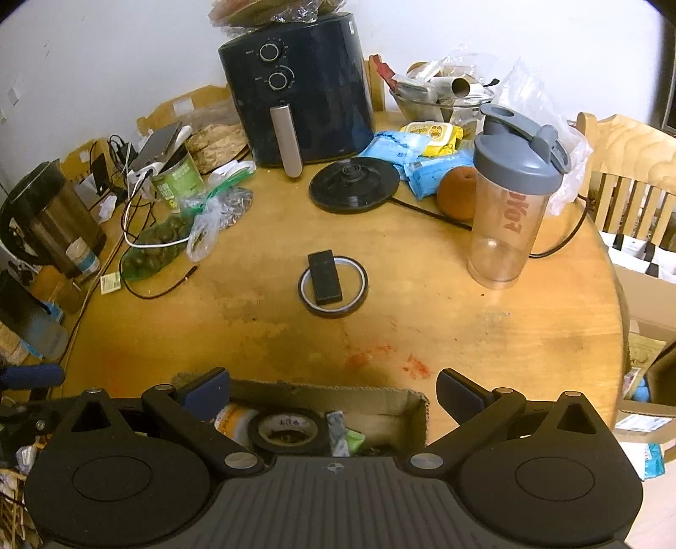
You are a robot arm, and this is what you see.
camera range to the cardboard box located at <380, 401>: 0.26 metres.
the spot at pixel <420, 199> camera depth: 0.46 metres.
estimated depth of the spot at pixel <504, 487>: 0.04 metres.
viewer distance to the spot at pixel <175, 351>: 0.39 metres.
depth to the spot at pixel <465, 83>: 0.38 metres.
range to the spot at pixel <106, 188>: 0.72 metres.
the spot at pixel <153, 286> camera distance: 0.47 metres.
spatial distance the cardboard box located at <380, 401> to the spot at pixel <465, 83>: 0.46 metres.
